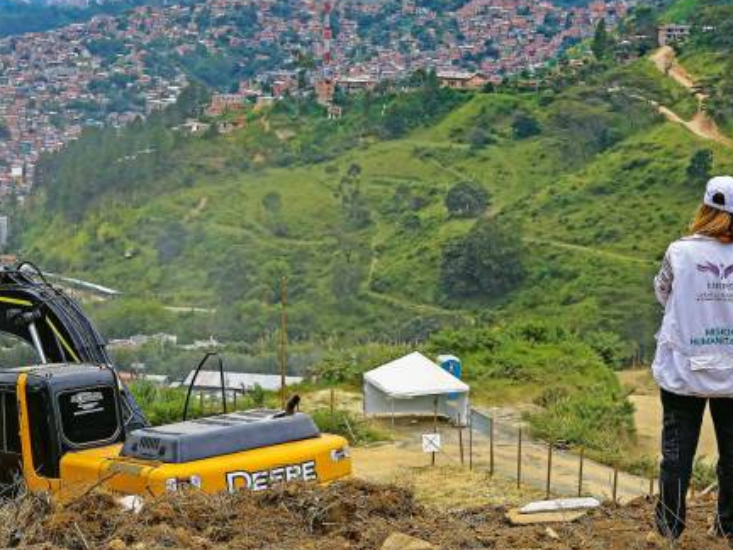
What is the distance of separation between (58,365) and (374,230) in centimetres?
4323

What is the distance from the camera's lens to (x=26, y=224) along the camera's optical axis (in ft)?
217

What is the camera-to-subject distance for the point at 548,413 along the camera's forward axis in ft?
62.5

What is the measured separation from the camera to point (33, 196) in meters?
70.1

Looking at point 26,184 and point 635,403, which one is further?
point 26,184

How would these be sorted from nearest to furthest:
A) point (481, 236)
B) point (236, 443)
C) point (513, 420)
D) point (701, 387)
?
point (701, 387), point (236, 443), point (513, 420), point (481, 236)

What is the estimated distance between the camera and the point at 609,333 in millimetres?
32017

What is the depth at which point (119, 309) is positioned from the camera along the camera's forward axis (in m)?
47.4

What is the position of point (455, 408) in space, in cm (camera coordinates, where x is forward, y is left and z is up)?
(1827, -119, -178)

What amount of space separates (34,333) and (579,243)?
1347 inches

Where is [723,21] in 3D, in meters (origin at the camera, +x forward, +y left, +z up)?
(58.90, -15.26, 10.83)

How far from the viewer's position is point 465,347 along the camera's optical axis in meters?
23.2

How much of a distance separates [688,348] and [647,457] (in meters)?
11.8

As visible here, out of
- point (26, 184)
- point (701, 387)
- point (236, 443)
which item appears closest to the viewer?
point (701, 387)

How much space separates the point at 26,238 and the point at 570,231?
3013cm

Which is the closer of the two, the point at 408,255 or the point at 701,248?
the point at 701,248

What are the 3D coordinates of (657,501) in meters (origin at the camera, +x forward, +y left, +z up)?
(5.78, -1.23, -0.96)

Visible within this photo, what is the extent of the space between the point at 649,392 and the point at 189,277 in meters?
30.7

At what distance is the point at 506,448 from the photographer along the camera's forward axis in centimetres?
1709

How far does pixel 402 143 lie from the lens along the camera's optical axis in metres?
61.2

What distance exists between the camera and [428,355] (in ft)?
75.2

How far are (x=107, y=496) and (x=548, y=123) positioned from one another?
50.8 m

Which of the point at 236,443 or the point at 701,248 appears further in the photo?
the point at 236,443
